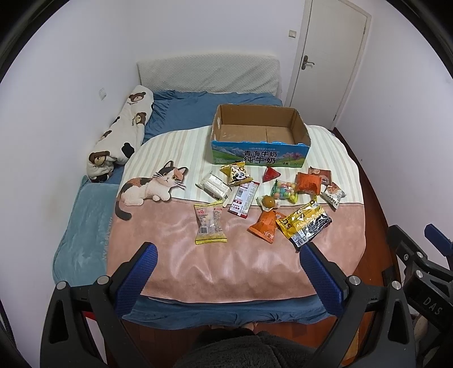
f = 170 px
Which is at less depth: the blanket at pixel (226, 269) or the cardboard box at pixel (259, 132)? The blanket.
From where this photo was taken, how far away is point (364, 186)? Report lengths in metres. 1.588 metres.
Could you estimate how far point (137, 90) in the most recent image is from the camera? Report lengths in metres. 1.294 metres.
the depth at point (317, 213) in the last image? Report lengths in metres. 0.467 metres.
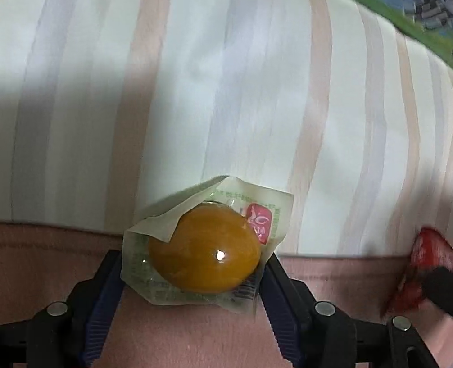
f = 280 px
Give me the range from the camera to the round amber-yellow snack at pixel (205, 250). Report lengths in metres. 0.094 metres.
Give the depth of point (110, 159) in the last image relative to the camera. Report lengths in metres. 0.103 metres.
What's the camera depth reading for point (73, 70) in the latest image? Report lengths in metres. 0.094 metres.
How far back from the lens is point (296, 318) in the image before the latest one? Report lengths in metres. 0.575 metres.
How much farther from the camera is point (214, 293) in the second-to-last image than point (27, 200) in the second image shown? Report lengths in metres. 0.324 metres.
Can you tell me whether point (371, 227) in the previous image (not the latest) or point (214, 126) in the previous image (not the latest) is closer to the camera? Point (214, 126) in the previous image (not the latest).
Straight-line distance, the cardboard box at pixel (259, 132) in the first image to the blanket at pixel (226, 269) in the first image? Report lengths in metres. 0.550 metres.
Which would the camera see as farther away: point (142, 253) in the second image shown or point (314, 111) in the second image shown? Point (314, 111) in the second image shown.
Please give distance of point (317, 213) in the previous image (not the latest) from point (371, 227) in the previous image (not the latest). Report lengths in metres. 1.473 metres.
